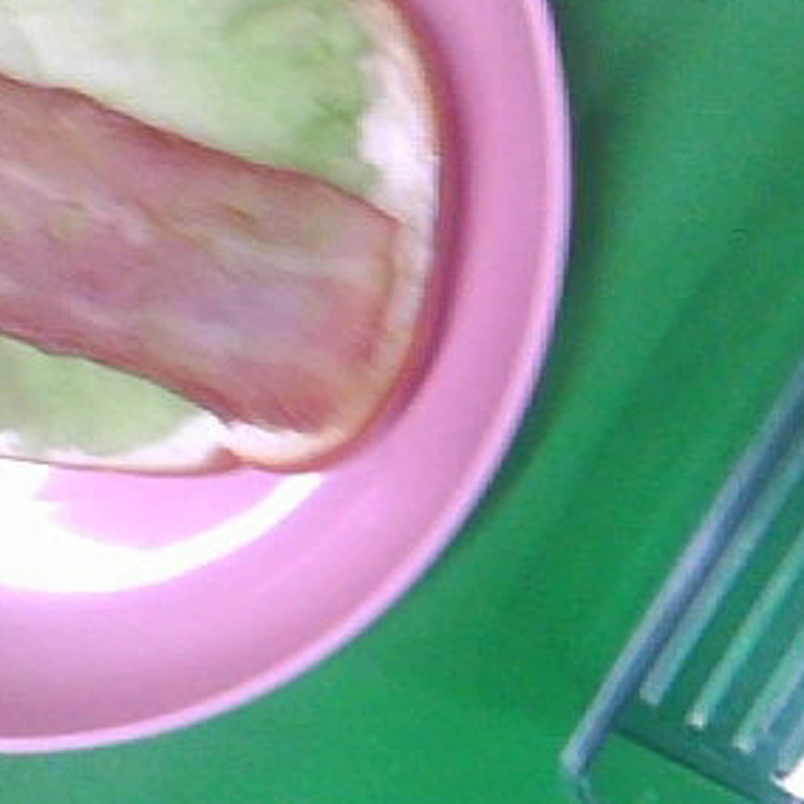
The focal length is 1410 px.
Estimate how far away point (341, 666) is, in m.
0.299
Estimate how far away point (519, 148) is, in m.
0.253
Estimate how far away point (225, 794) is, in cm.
30.5
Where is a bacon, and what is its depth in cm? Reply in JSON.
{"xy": [72, 227], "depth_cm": 25.4}
